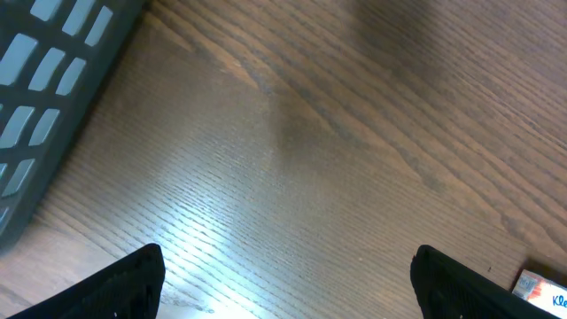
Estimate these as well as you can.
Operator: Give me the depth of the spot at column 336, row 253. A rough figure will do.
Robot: Estimated at 25 centimeters.
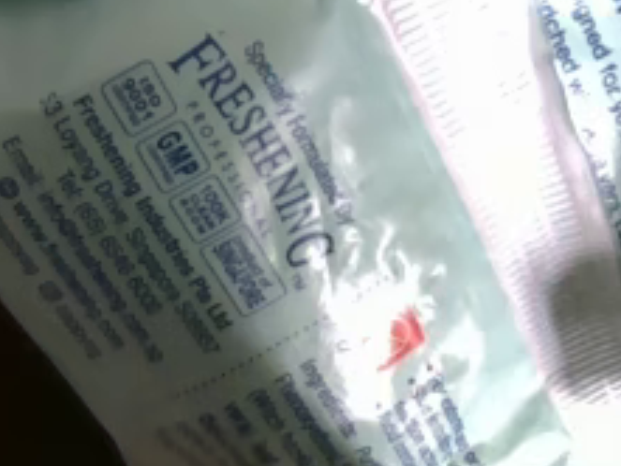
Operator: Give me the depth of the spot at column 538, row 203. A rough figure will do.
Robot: Estimated at 10 centimeters.
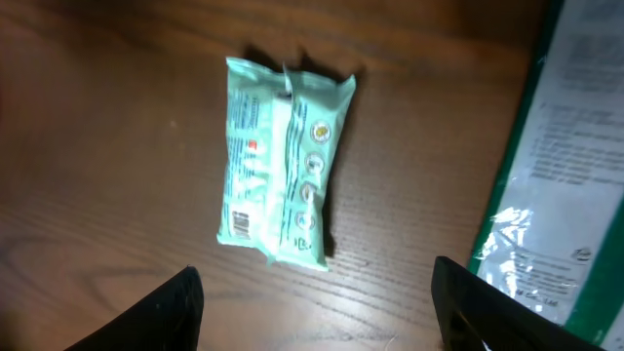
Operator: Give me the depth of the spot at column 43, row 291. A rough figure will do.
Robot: Estimated at 33 centimeters.
